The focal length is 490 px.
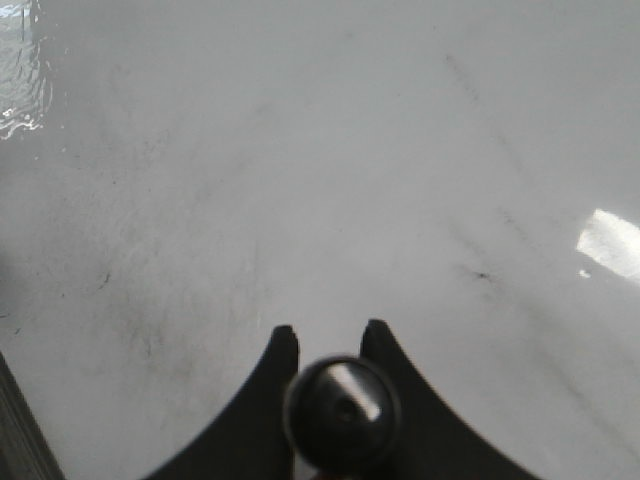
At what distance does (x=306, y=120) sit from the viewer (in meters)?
0.238

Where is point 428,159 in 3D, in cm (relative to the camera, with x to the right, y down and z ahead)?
(4.5, -3.0, 20.9)

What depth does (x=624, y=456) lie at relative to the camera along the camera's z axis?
0.151 meters

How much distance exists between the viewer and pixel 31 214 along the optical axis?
10.75 inches

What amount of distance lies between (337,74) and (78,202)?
0.154 meters

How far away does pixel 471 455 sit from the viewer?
6.8cm

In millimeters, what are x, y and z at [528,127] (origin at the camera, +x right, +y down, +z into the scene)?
(83, -41, 200)

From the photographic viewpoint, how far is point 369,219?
0.681ft

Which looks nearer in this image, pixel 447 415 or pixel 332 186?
pixel 447 415

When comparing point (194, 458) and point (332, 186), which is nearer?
point (194, 458)

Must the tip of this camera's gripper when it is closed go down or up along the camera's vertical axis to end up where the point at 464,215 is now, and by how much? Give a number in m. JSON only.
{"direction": "up", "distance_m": 0.037}

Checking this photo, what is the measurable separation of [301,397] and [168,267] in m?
0.166

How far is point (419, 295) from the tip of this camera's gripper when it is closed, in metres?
0.081

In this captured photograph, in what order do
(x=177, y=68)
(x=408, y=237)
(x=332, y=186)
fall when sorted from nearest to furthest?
(x=408, y=237) → (x=332, y=186) → (x=177, y=68)

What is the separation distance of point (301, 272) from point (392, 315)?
0.143ft

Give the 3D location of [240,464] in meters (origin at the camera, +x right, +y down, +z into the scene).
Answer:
(-0.011, 0.031, 0.065)

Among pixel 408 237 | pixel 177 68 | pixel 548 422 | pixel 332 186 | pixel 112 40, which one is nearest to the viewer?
pixel 548 422

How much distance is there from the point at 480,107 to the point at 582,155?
4.5cm

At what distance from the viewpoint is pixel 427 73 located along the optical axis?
0.739 ft

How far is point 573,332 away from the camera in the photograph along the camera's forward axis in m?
0.168

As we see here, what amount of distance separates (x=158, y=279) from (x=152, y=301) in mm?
11

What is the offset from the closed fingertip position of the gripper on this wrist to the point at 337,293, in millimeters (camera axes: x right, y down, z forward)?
(5, -6, 83)

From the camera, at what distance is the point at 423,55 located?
0.230 metres

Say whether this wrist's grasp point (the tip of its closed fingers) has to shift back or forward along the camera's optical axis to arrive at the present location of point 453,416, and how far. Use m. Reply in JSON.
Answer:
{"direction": "back", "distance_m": 0.040}

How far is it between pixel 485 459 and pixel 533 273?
0.414 feet

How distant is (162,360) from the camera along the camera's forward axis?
8.41 inches
